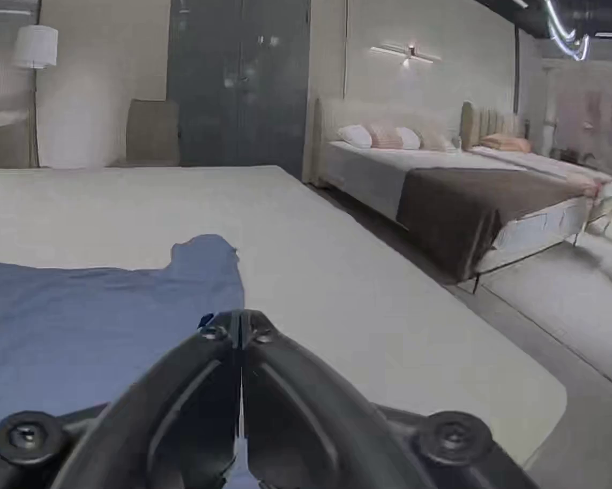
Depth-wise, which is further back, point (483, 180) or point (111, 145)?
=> point (111, 145)
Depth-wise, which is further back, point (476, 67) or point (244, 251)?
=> point (476, 67)
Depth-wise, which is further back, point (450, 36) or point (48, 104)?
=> point (450, 36)
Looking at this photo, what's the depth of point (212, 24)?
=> 2.27 meters
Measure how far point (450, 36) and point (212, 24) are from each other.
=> 3.22 meters
